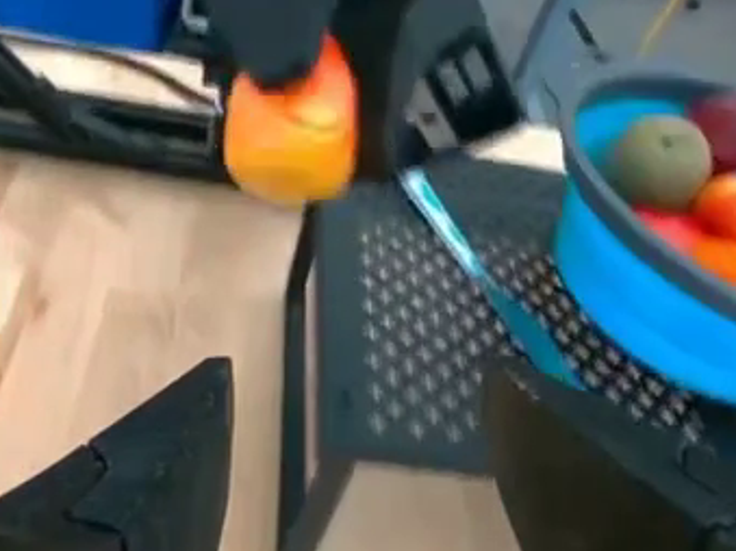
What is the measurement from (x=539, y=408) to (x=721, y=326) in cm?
22.9

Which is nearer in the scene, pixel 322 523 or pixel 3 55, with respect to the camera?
pixel 322 523

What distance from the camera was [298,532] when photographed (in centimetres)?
33.2

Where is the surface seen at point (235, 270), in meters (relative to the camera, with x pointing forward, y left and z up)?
(0.510, 0.098, 0.004)

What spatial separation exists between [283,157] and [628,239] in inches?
7.86

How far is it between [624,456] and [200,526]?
0.157ft

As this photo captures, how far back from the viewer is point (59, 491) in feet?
0.201

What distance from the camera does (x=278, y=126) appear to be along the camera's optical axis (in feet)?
0.429

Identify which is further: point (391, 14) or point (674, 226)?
point (674, 226)

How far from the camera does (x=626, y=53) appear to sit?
3.129 meters

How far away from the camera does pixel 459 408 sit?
30.1 cm

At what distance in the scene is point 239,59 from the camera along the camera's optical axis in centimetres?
13.5

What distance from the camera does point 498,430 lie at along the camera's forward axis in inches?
4.01

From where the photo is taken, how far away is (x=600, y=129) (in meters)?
0.374

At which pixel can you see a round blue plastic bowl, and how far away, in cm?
[632, 335], 32.8 cm

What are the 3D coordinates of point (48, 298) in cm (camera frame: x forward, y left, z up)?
(44.5, 21.2, -1.5)

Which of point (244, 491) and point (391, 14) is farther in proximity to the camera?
point (244, 491)

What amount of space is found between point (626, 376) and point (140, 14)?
6.589 ft
